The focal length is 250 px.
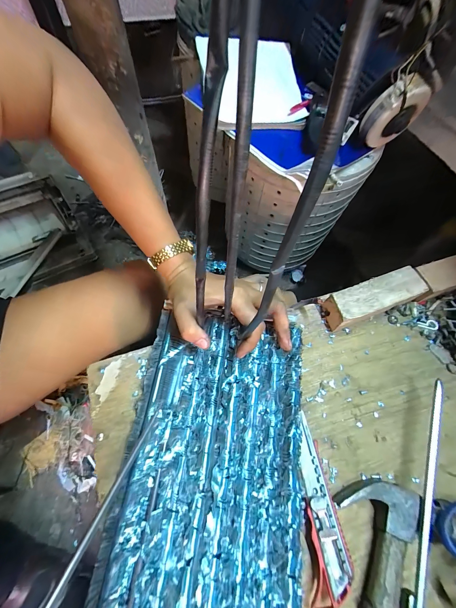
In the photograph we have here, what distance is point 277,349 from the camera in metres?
0.28

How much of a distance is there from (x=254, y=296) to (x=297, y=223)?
0.498 ft

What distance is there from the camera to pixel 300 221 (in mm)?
121

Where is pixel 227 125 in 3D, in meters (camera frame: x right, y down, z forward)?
(-0.001, -0.281, 0.391)

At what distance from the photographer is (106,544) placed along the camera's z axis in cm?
20.8

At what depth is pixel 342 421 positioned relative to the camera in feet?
0.89

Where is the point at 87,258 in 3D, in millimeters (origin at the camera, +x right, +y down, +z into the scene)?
(-406, -132, 720)

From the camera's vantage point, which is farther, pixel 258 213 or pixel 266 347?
pixel 258 213

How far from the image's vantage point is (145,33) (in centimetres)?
104.5

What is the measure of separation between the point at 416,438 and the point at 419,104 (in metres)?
0.46

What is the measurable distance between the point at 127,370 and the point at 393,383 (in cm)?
31.2

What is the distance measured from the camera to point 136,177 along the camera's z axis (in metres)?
0.25

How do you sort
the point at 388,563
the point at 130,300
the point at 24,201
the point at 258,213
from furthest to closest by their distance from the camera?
1. the point at 24,201
2. the point at 258,213
3. the point at 130,300
4. the point at 388,563

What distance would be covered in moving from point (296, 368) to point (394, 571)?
0.18 m

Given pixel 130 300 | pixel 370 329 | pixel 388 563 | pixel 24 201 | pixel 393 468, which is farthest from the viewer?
pixel 24 201

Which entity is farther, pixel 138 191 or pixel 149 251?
pixel 149 251

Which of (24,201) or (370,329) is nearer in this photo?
(370,329)

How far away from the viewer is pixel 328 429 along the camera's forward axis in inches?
10.58

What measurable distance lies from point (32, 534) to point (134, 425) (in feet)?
1.55

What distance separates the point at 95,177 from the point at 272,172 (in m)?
0.27

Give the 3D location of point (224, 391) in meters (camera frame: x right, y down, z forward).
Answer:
(-0.003, 0.091, 0.260)

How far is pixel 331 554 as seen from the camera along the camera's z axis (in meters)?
0.21

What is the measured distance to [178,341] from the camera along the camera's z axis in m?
0.28
